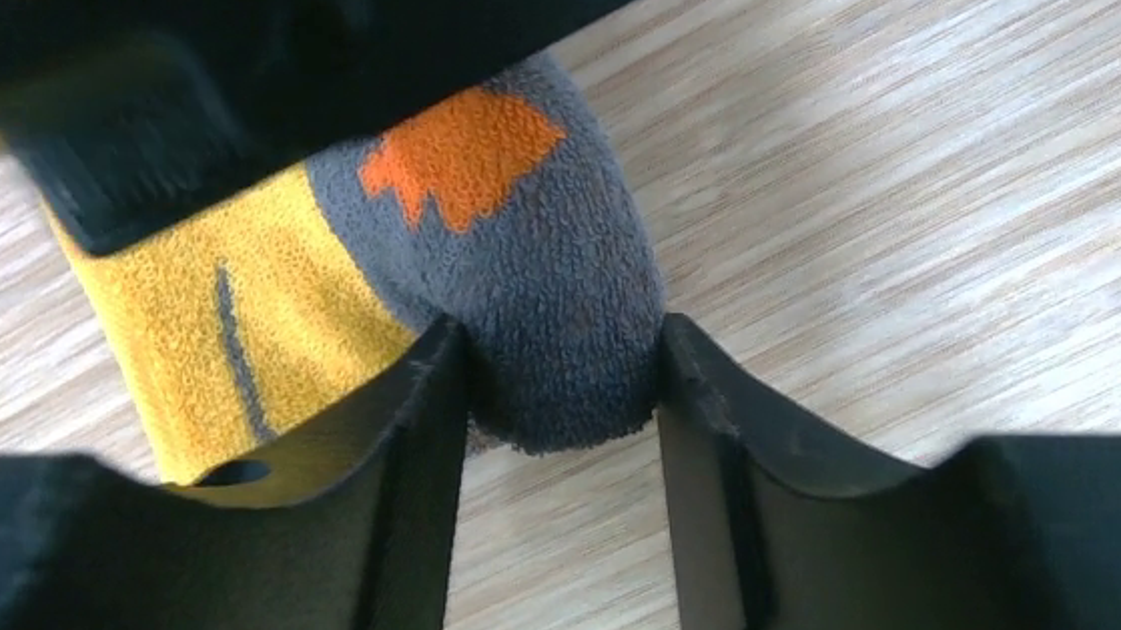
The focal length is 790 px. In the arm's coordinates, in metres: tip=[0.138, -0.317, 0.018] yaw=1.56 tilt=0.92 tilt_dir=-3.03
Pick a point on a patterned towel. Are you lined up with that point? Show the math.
Patterned towel: at (488, 213)
Spot straight below the gripper: (571, 335)
Offset right in the image ≈ -0.009 m
Offset up in the image ≈ 0.022 m
Image right, in the arm's axes = (cos(yaw), sin(yaw)) = (cos(1.56), sin(1.56)) = (0.011, 1.000)
Image up, in the arm's axes = (-sin(yaw), cos(yaw)) = (-1.000, 0.011)
Move = offset right × image right + offset up × image up = -0.009 × (0.011, 1.000) + 0.022 × (-1.000, 0.011) = (-0.022, -0.009) m
New position = tip + move = (0.138, -0.317) + (-0.022, -0.009) = (0.116, -0.326) m
Length of the move = √((-0.022)² + (-0.009)²) = 0.024 m
Lined up (within 0.02 m)? 0.024 ≥ 0.02, so no
